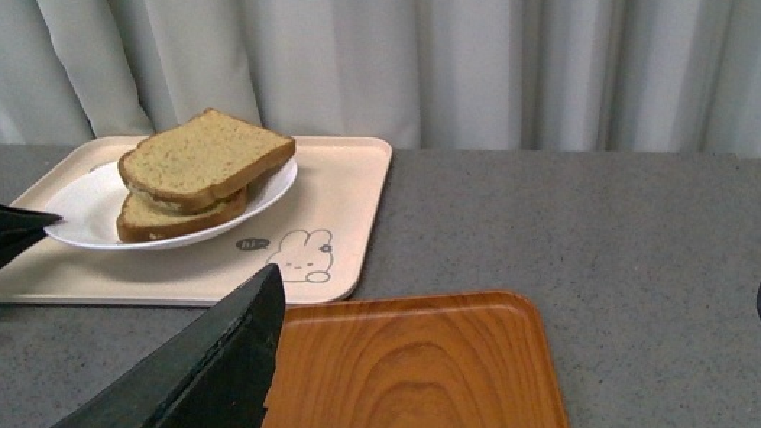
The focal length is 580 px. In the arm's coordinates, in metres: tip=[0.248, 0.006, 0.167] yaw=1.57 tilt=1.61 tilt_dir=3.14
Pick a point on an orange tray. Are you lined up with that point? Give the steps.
Orange tray: pixel (430, 391)
Where the gripper would land, going straight down: below the picture
Offset right in the picture ≈ -0.039 m
Offset up in the picture ≈ 0.201 m
Picture right, in the arm's axes = (cos(yaw), sin(yaw)) = (cos(1.57), sin(1.57)) = (0.001, 1.000)
Picture up, in the arm's axes = (-sin(yaw), cos(yaw)) = (-1.000, 0.001)
Move = offset right × picture right + offset up × picture up = -0.039 × (0.001, 1.000) + 0.201 × (-1.000, 0.001) = (-0.201, -0.039) m
New position = tip + move = (0.248, 0.006) + (-0.201, -0.039) = (0.047, -0.033) m
Length of the move = √((-0.201)² + (-0.039)²) = 0.205 m
Lined up (within 0.02 m)? 0.205 ≥ 0.02, so no
